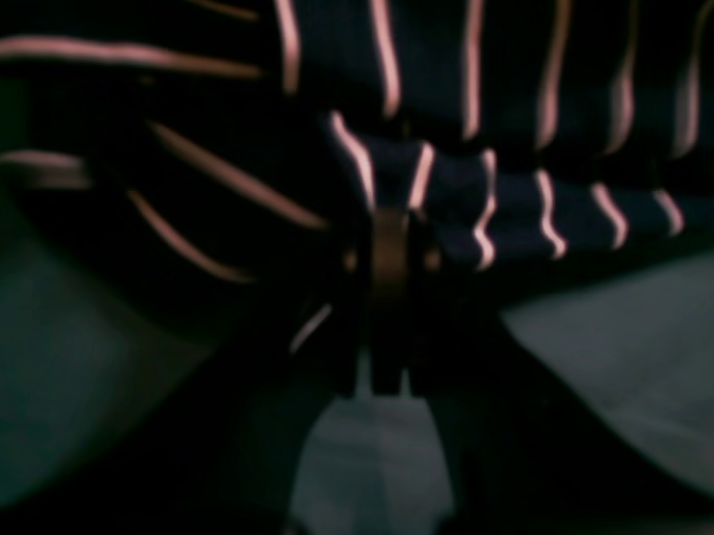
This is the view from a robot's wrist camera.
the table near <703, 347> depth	17.7 cm
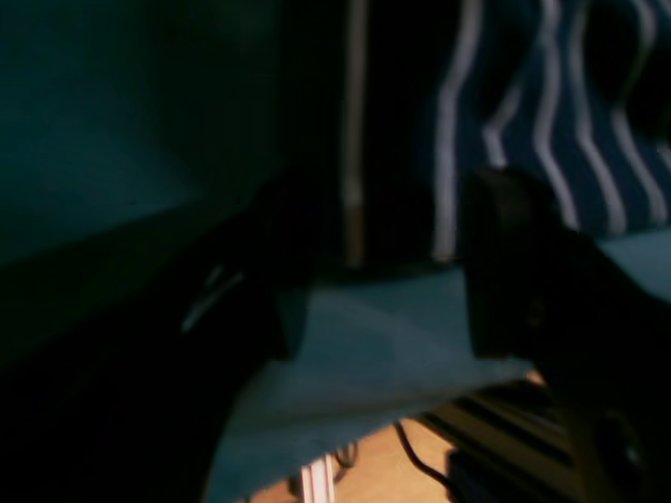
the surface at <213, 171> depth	11.3 cm
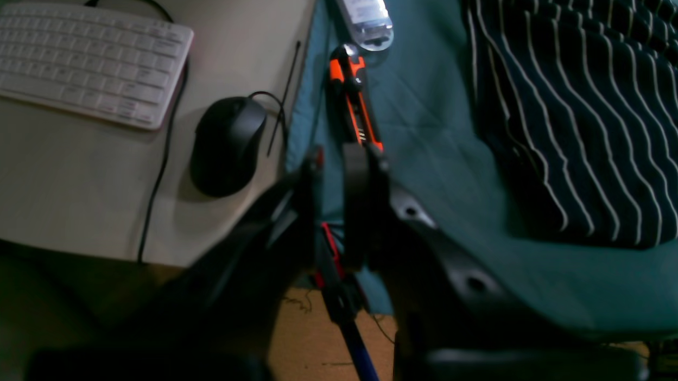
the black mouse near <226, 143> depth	27.8 cm
